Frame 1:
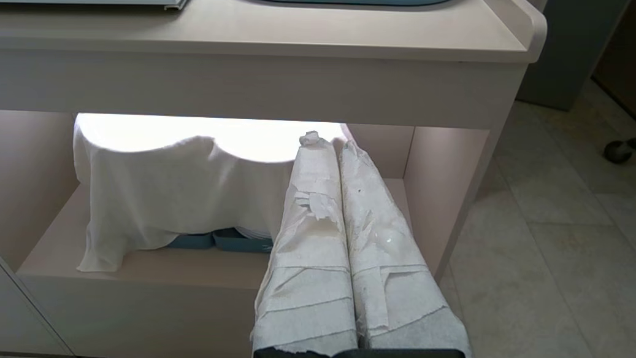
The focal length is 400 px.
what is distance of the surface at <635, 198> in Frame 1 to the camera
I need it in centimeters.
~155.8 centimetres
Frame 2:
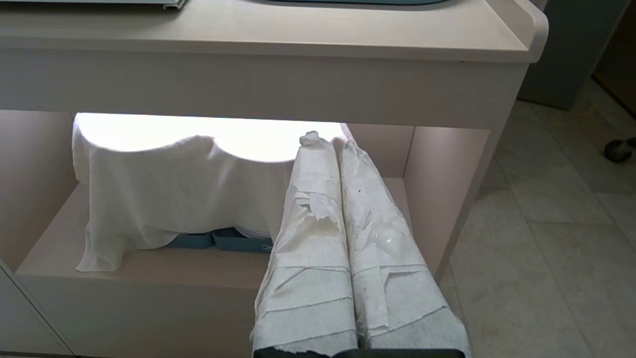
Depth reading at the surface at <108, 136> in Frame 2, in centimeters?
~70.8 centimetres
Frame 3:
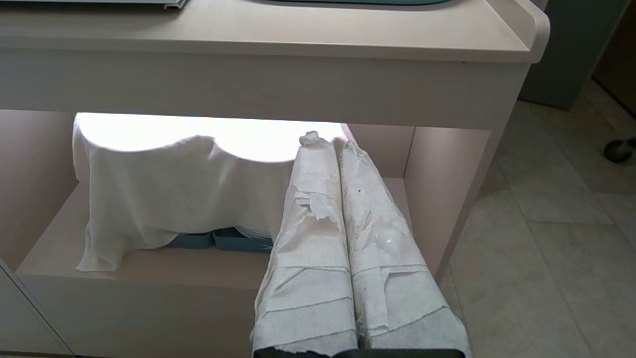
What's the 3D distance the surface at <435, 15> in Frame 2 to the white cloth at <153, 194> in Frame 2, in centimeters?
~55.7 centimetres
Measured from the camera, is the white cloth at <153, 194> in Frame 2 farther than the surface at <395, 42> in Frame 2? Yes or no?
yes
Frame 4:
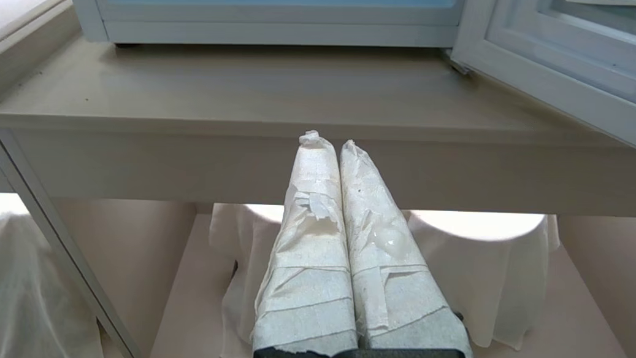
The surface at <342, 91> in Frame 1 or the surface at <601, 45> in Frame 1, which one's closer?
the surface at <342, 91> in Frame 1
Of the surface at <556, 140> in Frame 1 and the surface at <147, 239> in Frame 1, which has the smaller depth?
the surface at <147, 239> in Frame 1
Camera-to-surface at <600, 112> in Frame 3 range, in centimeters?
~193.4 centimetres
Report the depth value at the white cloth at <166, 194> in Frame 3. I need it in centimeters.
~73.0 centimetres
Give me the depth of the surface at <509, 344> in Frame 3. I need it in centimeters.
~111.5 centimetres
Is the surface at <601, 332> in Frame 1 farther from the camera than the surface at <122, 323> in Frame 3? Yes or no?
yes
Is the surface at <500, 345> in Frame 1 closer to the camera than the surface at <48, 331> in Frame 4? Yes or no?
no
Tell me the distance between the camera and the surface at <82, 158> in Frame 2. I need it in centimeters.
~76.4 centimetres
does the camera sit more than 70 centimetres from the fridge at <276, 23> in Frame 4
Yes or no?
no
